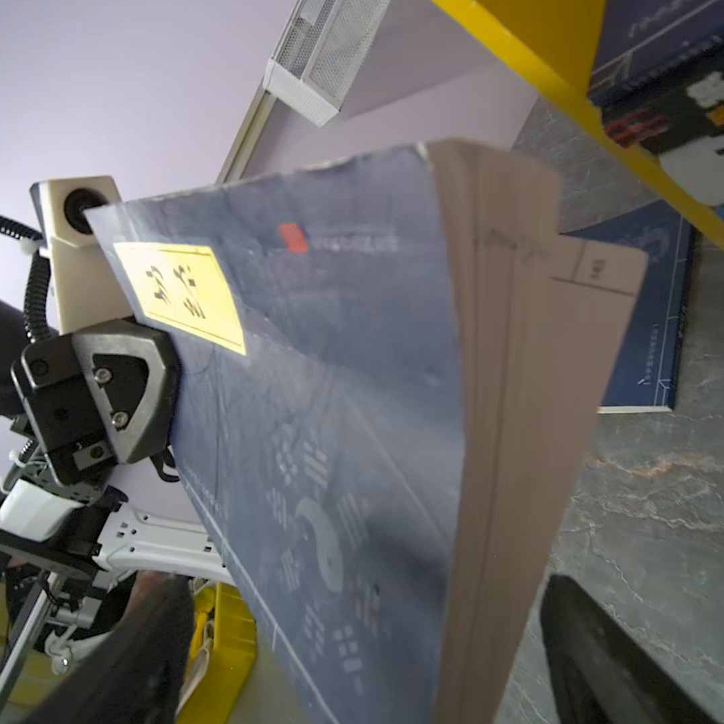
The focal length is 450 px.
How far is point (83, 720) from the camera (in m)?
0.066
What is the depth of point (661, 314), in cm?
35.7
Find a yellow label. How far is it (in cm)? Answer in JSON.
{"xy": [174, 274], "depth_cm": 15.3}
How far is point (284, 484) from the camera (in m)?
0.128
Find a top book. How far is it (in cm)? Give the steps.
Location: (384, 313)
Endpoints: (340, 162), (514, 655)
Apparent size = sqrt((514 - 340)^2 + (655 - 162)^2) = 523 px
True size ≈ 9.3 cm
Distance from the camera = focal length * true size / apparent size = 450 * 9.3 / 523 = 8.0 cm
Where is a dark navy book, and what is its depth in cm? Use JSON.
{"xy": [652, 229], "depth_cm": 40.0}
